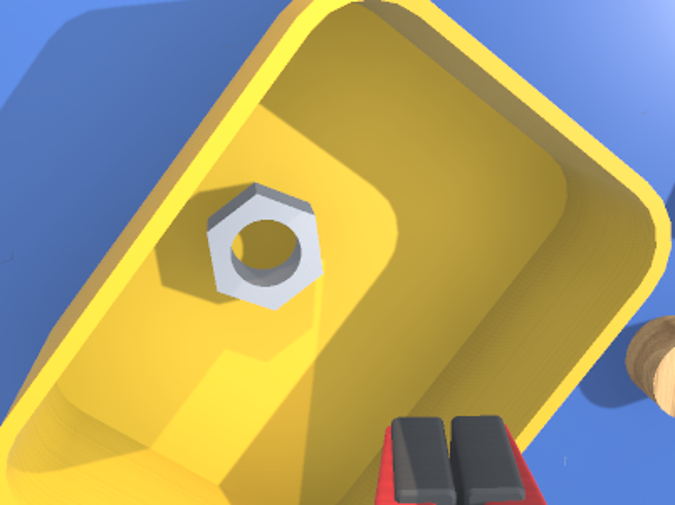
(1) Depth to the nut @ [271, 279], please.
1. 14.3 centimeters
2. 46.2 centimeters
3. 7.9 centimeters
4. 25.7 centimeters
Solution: 4
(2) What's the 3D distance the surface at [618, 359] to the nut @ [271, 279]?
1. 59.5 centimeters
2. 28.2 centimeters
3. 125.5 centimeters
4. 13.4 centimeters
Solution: 4
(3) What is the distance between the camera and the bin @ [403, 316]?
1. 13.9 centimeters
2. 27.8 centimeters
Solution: 2
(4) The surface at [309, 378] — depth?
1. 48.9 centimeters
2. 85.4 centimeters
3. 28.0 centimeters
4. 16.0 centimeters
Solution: 3
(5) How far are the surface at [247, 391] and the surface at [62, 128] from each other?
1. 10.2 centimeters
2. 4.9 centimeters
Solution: 1
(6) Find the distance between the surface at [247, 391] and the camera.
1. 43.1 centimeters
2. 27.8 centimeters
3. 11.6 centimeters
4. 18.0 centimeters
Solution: 2
